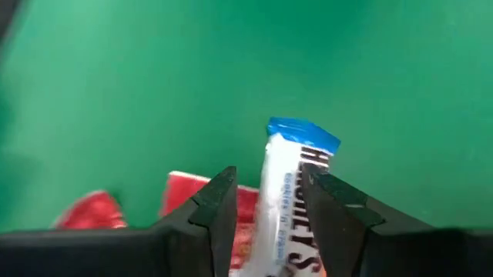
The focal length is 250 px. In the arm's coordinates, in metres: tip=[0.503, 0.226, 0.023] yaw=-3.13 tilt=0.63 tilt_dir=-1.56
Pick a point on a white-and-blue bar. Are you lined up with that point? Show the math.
White-and-blue bar: pixel (289, 191)
Spot straight below the gripper: (268, 181)
Offset right in the image ~ 0.010 m
Offset up in the image ~ -0.005 m
Image right, in the arm's axes = (cos(yaw), sin(yaw)) = (cos(-3.13), sin(-3.13)) = (-1.000, -0.012)
Image up, in the arm's axes = (-sin(yaw), cos(yaw)) = (0.012, -1.000)
Move = offset right * image right + offset up * image up = 0.010 * (-1.000, -0.012) + (-0.005) * (0.012, -1.000) = (-0.010, 0.005) m
Goal = tip + move = (0.503, 0.226) + (-0.010, 0.005) = (0.493, 0.231) m
Distance to move = sqrt((-0.010)**2 + 0.005**2) = 0.011 m
Lined up (within 0.02 m)? 0.011 < 0.02, so yes
